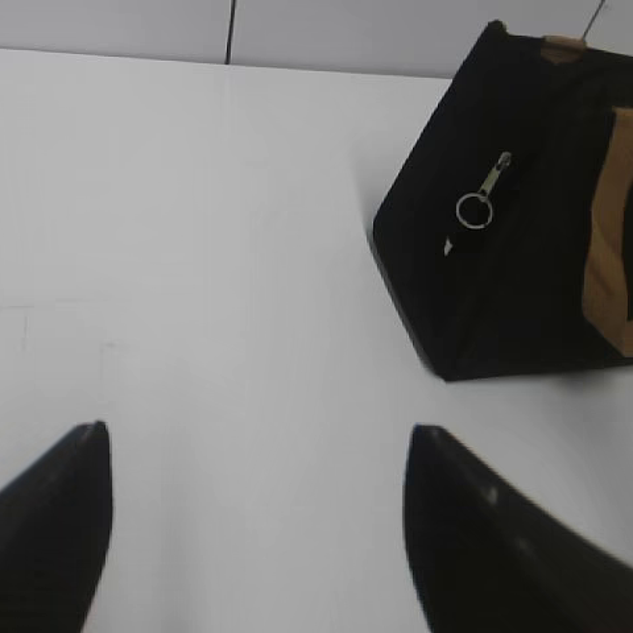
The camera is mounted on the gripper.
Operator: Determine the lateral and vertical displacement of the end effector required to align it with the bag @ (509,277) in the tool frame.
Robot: 13.8 cm right and 4.1 cm down
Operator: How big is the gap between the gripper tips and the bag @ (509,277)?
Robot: 27.6 cm
